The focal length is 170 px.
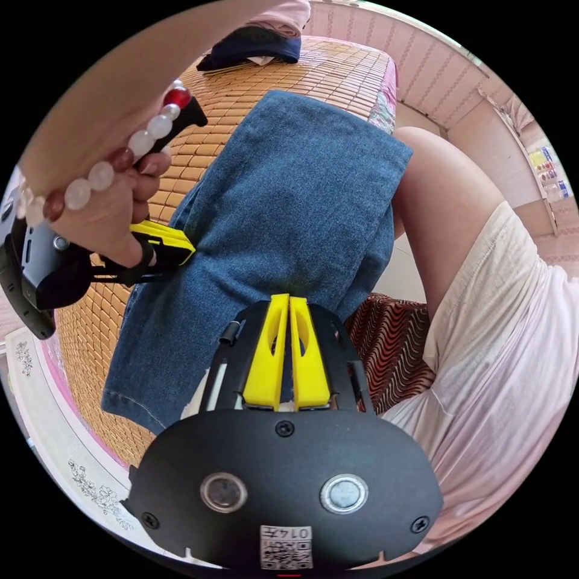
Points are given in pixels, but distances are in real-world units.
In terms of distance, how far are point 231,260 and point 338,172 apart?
18.3cm

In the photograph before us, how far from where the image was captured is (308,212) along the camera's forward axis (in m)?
0.19

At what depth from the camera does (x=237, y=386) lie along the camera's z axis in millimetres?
62

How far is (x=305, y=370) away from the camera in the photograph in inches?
2.83

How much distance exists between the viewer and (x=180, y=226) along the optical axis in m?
0.21

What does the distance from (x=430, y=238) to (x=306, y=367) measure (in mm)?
309

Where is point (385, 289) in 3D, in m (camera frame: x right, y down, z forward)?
(0.561, -0.036, 0.933)

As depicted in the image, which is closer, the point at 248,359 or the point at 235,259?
the point at 248,359

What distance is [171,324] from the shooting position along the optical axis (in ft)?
0.68

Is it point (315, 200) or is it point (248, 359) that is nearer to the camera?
point (248, 359)

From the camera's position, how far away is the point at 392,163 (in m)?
0.17

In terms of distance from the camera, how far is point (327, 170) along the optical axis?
7.38 inches

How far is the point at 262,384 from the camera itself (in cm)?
6.5

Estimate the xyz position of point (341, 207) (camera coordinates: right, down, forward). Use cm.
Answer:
(6.1, -10.9, 19.0)

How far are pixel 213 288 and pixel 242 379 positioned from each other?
0.17 meters

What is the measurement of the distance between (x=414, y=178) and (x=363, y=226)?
0.629 feet

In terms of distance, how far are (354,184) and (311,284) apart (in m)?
0.14

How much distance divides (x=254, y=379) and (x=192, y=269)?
0.20 metres

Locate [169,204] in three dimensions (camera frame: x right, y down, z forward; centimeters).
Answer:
(-21.9, -16.1, 22.5)

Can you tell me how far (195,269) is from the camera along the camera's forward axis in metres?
0.21

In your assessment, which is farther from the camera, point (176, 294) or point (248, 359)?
point (176, 294)
